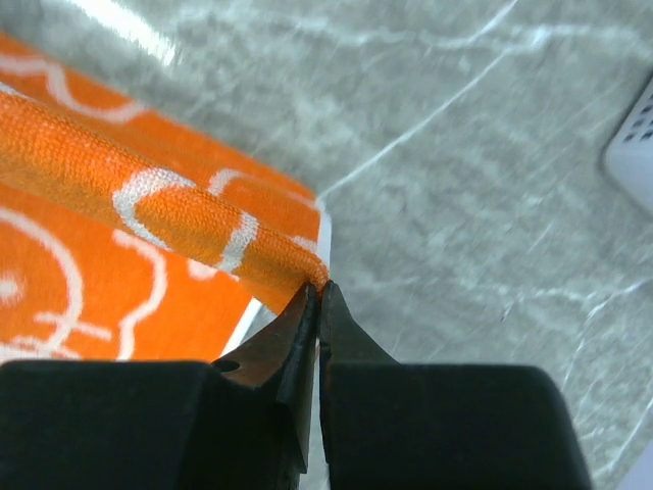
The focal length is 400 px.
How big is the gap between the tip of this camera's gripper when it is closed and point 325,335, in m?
0.055

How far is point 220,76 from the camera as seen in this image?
0.654ft

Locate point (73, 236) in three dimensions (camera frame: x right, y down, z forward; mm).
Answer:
(-125, -3, 190)

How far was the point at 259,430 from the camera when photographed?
0.173 ft

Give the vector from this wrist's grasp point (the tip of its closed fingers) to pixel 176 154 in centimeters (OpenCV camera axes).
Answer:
(-6.9, -6.0, 3.8)

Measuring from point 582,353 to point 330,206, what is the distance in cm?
25.9

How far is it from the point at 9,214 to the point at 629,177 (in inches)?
13.99

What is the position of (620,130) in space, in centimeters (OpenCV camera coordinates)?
(19.6, -7.7, 27.1)

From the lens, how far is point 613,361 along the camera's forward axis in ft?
1.145

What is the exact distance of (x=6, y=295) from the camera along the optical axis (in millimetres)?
188

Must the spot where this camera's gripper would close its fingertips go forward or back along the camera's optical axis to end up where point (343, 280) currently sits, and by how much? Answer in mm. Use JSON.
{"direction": "forward", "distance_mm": 99}

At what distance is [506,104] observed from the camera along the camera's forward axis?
0.826 ft

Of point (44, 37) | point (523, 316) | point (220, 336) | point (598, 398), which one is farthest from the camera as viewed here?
point (598, 398)

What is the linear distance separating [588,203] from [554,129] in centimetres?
6.7

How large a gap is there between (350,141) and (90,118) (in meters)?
0.128

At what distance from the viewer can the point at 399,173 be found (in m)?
0.242

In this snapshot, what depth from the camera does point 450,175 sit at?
0.252 metres

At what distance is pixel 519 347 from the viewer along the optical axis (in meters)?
0.309

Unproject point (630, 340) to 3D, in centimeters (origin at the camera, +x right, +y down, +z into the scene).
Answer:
(25.9, 8.5, 34.8)

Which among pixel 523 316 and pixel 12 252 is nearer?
pixel 12 252

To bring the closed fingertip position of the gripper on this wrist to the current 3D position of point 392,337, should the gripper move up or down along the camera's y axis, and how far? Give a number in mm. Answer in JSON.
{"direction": "down", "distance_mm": 45}

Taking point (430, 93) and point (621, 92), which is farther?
point (621, 92)

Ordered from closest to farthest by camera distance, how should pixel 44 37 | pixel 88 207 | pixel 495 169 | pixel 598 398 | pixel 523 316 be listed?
pixel 88 207
pixel 44 37
pixel 495 169
pixel 523 316
pixel 598 398

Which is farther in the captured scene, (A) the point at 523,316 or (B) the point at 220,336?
(A) the point at 523,316

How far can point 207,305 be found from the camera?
218mm

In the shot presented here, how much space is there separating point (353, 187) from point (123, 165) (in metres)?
0.133
